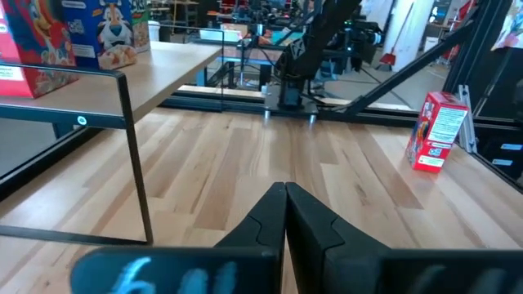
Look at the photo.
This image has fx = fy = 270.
The way the red box @ (x=444, y=111) must go, vertically in the frame, to land at the blue cereal box @ (x=100, y=23) is up.
The side of the image the blue cereal box @ (x=100, y=23) must move toward to reach the red box @ (x=444, y=111) is the right.
